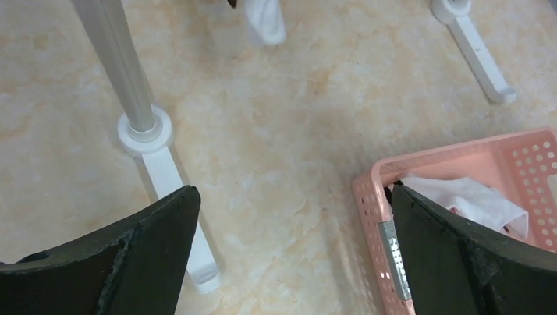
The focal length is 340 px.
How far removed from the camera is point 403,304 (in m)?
0.35

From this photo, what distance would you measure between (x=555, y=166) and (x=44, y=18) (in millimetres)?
676

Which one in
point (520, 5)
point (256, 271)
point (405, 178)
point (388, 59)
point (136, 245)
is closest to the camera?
point (136, 245)

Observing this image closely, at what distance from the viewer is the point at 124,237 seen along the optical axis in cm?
9.0

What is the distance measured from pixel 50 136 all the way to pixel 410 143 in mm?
449

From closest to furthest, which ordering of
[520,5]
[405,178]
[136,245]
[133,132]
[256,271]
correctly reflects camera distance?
[136,245]
[133,132]
[256,271]
[405,178]
[520,5]

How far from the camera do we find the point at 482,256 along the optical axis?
0.07 m

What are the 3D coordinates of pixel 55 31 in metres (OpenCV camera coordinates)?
(-0.262, -0.149, 0.403)

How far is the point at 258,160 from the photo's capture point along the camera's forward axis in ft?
1.38

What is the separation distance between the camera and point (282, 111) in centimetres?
44.2

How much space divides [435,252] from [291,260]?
1.029 feet

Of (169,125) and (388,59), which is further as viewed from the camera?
(388,59)

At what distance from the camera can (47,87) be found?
1.267 feet

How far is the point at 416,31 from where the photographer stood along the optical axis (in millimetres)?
529

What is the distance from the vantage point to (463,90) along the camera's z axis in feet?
1.71

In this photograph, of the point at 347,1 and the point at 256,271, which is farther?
the point at 347,1

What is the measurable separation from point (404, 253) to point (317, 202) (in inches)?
11.57

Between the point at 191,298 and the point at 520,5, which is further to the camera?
the point at 520,5

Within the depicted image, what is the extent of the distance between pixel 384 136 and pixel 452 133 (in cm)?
11.6

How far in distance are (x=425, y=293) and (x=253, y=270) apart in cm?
30.1

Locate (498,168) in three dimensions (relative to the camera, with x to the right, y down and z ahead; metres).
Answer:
(0.337, 0.016, 0.497)

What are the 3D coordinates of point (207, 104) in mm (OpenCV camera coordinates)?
(-88, -67, 422)

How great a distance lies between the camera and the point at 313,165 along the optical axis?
43.4cm
